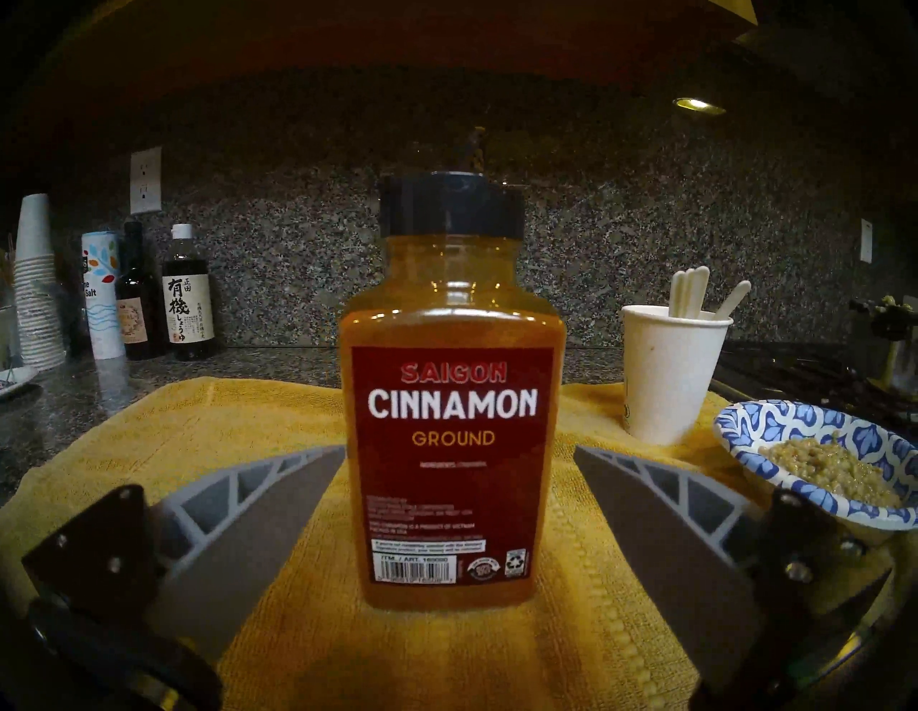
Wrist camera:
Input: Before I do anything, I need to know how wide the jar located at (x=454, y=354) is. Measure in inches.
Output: 2.7
